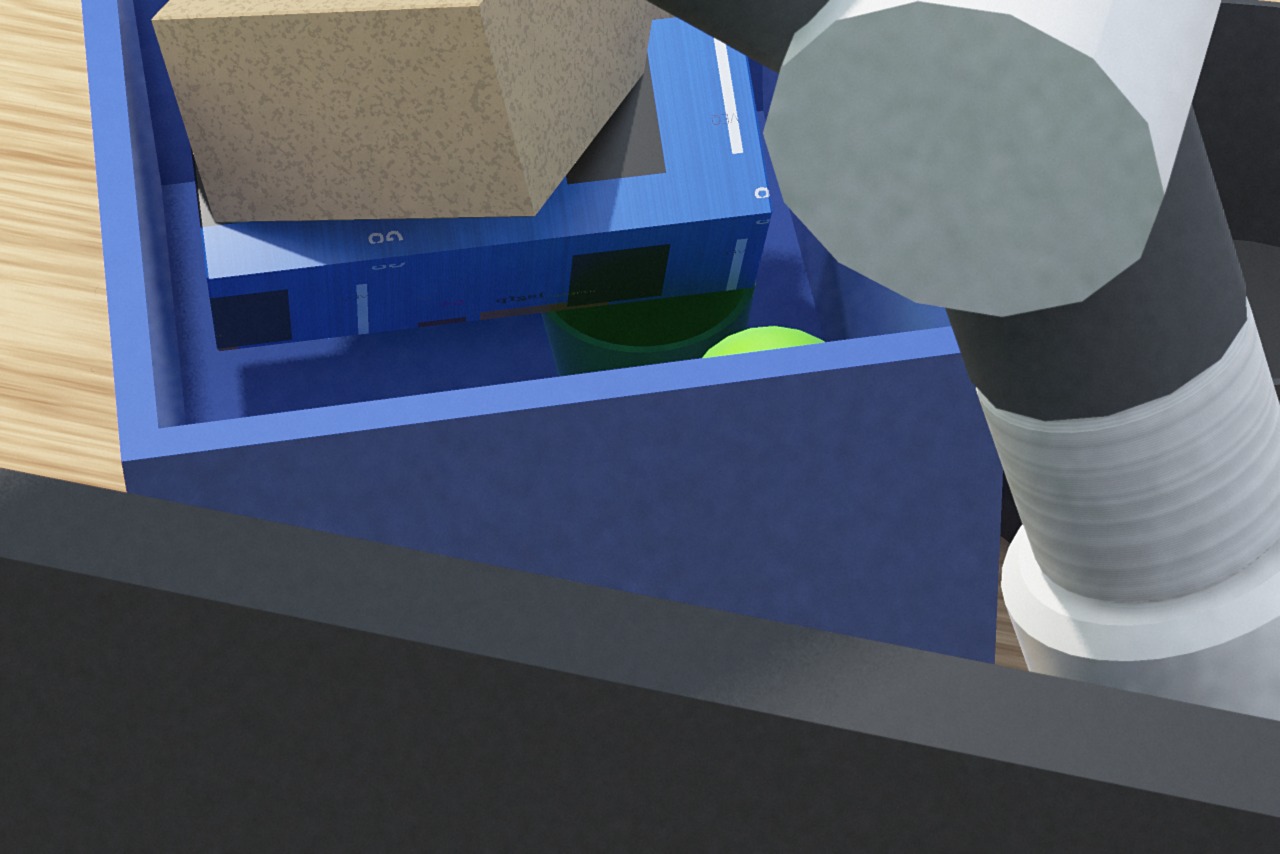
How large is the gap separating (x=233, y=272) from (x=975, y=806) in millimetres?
701

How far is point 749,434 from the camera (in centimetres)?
121.1

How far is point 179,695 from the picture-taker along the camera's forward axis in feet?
2.349

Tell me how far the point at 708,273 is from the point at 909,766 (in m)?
0.743

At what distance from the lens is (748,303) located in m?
1.423

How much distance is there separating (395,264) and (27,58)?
36.0 cm

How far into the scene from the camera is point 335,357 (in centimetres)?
152.2

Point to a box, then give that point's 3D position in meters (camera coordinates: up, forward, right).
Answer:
[395,101], at (0.102, 1.290, -0.077)

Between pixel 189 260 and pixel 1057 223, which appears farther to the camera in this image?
pixel 189 260

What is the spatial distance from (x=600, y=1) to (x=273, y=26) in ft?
0.371

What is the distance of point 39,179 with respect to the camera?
160.3 cm

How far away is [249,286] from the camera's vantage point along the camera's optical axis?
1352mm

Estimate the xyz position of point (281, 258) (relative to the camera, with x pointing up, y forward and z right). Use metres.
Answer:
(0.055, 1.342, -0.117)

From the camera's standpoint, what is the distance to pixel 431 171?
4.265 ft

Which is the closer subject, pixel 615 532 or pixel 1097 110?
pixel 1097 110

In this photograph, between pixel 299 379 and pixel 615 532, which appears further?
pixel 299 379

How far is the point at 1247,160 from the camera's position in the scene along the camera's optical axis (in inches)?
59.94

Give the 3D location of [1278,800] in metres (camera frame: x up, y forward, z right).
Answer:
(-0.060, 0.656, 0.102)
